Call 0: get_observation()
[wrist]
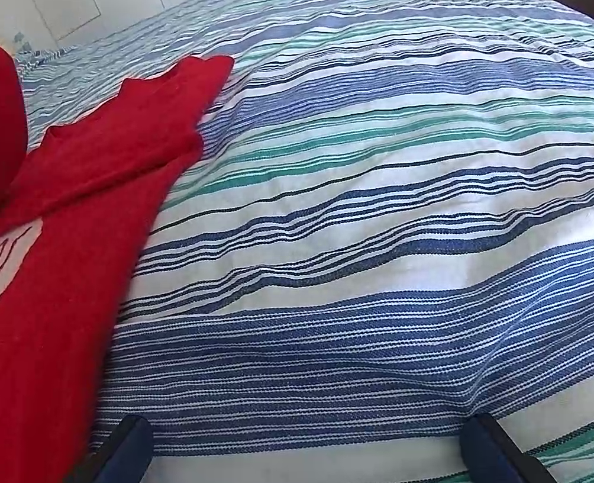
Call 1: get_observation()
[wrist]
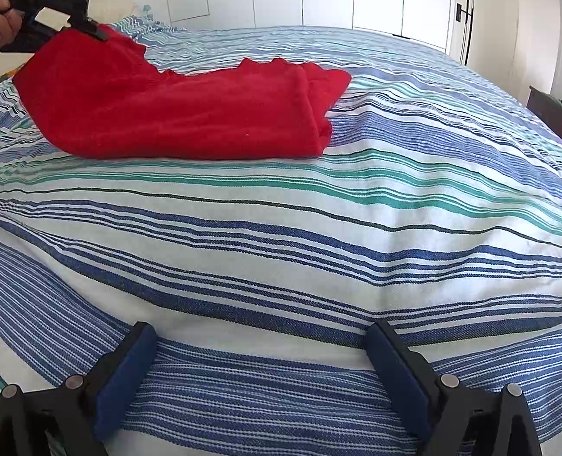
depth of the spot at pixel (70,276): 9.6 centimeters
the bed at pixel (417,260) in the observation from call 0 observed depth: 12.8 centimeters
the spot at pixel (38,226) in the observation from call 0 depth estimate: 24.6 centimeters
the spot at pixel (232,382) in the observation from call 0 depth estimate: 11.2 centimeters
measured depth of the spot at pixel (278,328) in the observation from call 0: 12.3 centimeters
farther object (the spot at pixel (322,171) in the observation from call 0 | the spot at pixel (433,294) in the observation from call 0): The spot at pixel (322,171) in the observation from call 0
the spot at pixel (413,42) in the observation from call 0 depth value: 29.5 centimeters
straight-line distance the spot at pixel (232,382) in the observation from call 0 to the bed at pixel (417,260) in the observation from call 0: 7.8 centimeters
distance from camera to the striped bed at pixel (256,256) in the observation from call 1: 10.7 centimeters
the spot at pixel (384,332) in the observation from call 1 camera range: 8.2 centimeters
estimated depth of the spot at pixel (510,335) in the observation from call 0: 9.7 centimeters
